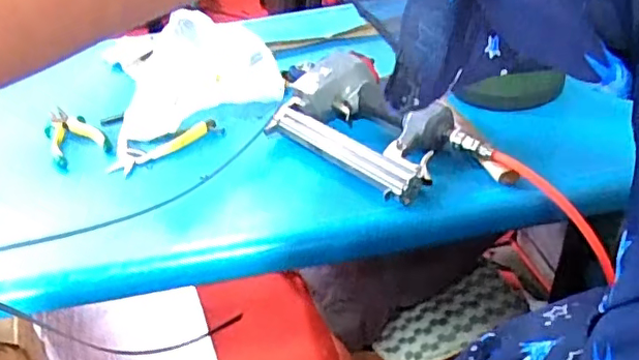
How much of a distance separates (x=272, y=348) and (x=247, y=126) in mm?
510

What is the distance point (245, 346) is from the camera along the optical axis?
1112 millimetres

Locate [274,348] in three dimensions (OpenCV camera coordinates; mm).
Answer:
(-85, 316, 1117)

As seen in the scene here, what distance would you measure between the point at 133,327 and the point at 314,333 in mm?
346

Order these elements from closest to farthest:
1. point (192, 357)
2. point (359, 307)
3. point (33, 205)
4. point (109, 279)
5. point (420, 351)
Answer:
point (109, 279) < point (33, 205) < point (420, 351) < point (359, 307) < point (192, 357)

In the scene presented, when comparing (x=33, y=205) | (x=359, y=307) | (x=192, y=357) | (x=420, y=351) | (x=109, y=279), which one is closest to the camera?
(x=109, y=279)

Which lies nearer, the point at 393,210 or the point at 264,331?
the point at 393,210

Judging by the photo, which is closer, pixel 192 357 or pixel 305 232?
pixel 305 232

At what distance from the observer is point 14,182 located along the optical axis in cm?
74.9

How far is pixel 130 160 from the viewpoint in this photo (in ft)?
2.404

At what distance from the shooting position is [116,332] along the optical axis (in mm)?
1128

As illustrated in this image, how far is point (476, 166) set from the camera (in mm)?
655

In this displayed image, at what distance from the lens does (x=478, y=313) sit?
930 mm

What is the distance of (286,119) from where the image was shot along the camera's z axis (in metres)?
0.735

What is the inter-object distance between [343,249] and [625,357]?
407 millimetres

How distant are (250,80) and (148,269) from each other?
377mm

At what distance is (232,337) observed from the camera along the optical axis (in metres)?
1.111

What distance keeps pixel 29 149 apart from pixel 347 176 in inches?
15.77

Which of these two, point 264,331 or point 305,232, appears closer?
point 305,232

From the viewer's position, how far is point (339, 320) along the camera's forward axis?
0.997m

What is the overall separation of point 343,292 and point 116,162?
47.4 cm

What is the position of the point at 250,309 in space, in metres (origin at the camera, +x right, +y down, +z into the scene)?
(-0.129, 0.244, 1.117)

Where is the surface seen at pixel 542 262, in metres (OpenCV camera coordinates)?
(0.432, 0.159, 1.150)
